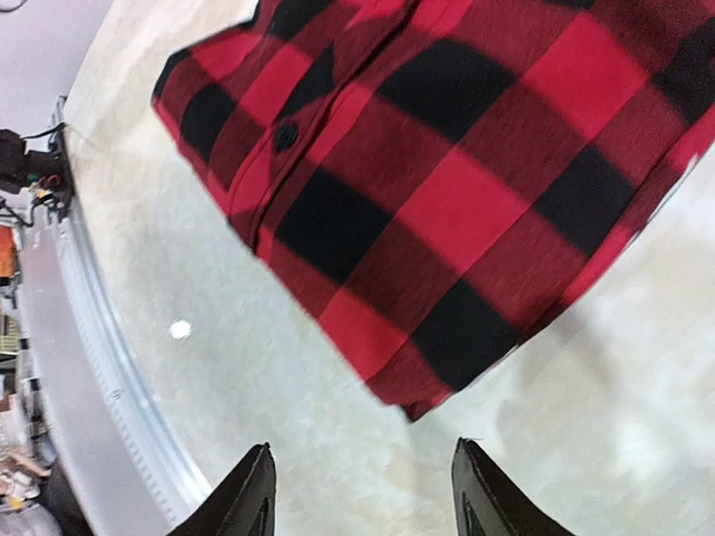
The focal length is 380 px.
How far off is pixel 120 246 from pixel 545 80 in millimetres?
405

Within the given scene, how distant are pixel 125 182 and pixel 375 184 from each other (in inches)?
12.80

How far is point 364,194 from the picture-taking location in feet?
0.542

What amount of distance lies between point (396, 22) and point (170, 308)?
278mm

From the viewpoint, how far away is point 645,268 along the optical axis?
0.137m

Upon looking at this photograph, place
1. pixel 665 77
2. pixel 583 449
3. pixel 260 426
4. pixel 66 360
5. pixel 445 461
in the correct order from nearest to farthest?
pixel 665 77
pixel 583 449
pixel 445 461
pixel 260 426
pixel 66 360

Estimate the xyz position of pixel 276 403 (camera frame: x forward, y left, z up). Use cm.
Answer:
(24.1, 5.5, -9.2)

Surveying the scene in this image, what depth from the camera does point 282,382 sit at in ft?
0.779

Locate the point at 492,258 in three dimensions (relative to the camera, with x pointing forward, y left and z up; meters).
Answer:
(0.152, -0.055, 0.003)

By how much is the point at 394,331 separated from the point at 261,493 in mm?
107

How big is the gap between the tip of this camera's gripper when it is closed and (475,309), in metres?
0.086

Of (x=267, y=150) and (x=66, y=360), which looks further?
(x=66, y=360)

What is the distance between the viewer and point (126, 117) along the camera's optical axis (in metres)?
0.361

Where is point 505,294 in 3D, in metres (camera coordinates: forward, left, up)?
(0.149, -0.060, -0.011)

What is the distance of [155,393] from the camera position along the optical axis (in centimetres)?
31.9

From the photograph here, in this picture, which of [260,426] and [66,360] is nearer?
[260,426]

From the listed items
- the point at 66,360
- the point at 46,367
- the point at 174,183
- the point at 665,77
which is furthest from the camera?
the point at 46,367

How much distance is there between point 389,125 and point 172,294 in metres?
0.241

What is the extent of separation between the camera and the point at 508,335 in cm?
14.8

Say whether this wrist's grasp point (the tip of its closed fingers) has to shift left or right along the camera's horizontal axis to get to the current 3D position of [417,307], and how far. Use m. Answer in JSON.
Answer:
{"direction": "right", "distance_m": 0.025}

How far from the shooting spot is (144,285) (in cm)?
32.5

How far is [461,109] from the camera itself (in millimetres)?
143

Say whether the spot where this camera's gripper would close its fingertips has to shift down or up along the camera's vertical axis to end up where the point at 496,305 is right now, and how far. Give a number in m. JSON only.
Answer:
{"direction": "up", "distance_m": 0.037}

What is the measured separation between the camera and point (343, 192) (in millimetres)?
165

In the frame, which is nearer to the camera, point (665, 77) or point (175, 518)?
point (665, 77)

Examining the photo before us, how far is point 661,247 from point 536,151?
2.93 inches

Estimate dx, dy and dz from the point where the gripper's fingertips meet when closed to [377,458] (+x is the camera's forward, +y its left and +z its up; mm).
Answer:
(110, -9, -59)
